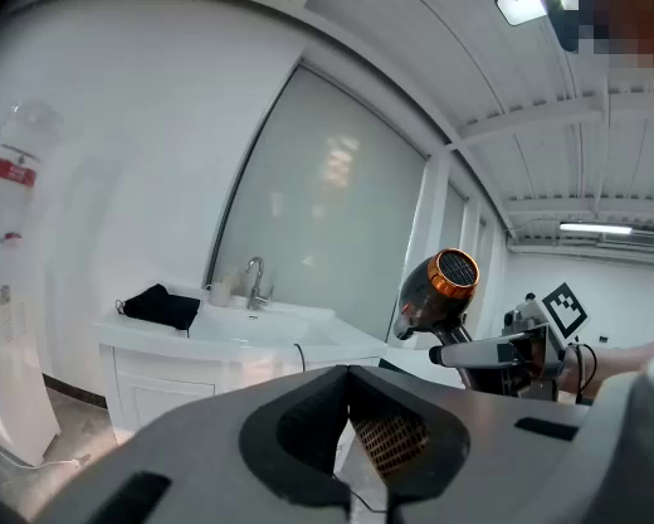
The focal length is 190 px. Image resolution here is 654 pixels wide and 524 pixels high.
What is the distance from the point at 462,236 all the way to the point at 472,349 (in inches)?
107.80

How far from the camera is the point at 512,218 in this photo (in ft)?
8.185

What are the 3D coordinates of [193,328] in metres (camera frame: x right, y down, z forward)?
(-0.545, 0.257, 0.667)

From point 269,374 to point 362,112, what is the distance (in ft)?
6.291

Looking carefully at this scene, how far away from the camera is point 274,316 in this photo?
2.969 ft

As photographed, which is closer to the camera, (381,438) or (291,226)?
(381,438)

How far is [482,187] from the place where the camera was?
6.957 ft

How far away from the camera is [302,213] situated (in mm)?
1202

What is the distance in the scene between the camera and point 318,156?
4.064ft

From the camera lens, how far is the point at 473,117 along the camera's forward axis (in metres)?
1.382

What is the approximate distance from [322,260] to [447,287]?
1116 millimetres

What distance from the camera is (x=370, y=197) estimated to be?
1473 mm

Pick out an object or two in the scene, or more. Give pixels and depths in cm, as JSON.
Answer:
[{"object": "dryer", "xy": [439, 290], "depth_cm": 18.6}]

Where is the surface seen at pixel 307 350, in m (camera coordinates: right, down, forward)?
(-0.066, 0.285, 0.575)

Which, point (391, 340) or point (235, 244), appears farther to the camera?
point (391, 340)

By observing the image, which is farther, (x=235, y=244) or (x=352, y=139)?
(x=352, y=139)

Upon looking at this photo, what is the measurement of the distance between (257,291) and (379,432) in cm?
91.0

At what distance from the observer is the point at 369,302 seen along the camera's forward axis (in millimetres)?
1501
